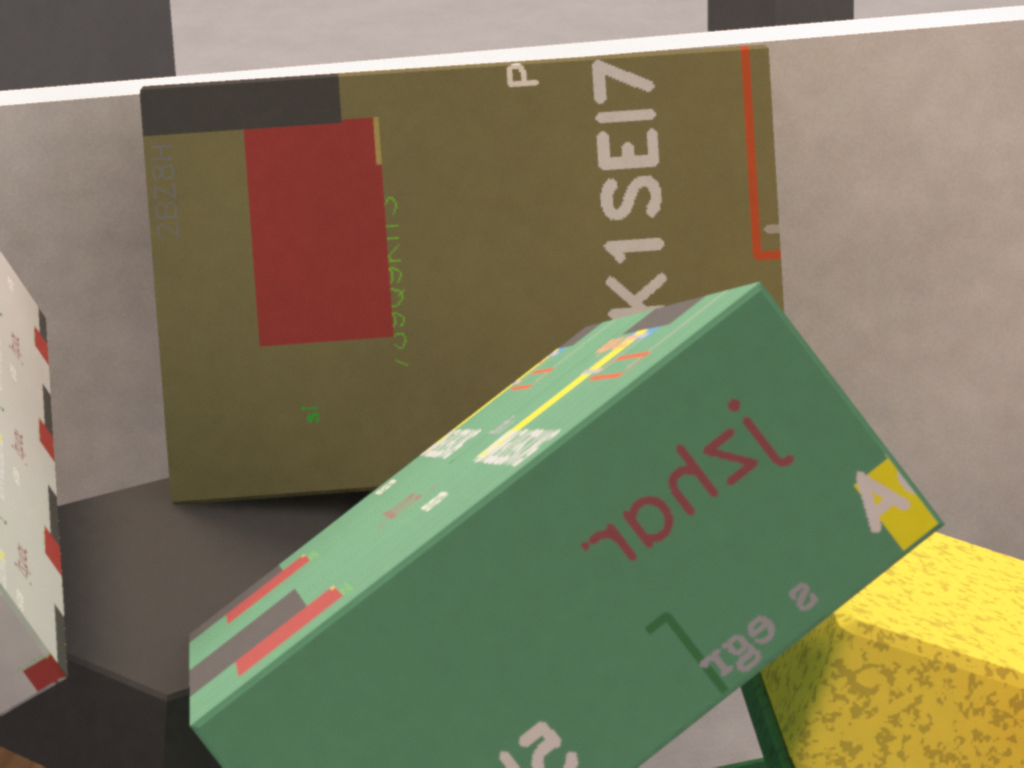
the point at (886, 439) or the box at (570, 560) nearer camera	The box at (570, 560).
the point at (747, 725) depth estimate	781 mm.
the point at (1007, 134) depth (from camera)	750 mm.
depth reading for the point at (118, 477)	749 mm.
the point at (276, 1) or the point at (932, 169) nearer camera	The point at (932, 169).
